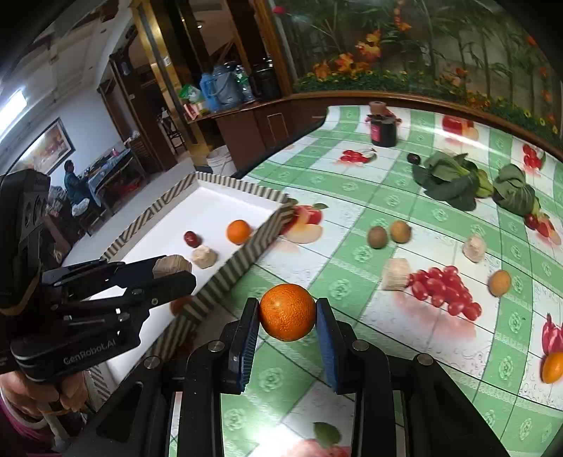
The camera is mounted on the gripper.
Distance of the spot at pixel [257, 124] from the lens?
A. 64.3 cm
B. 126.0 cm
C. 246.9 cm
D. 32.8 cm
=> B. 126.0 cm
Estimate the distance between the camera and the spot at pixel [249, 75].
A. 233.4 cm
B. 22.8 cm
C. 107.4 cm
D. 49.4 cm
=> C. 107.4 cm
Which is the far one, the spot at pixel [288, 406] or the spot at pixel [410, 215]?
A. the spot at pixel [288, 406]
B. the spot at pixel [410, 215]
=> B. the spot at pixel [410, 215]
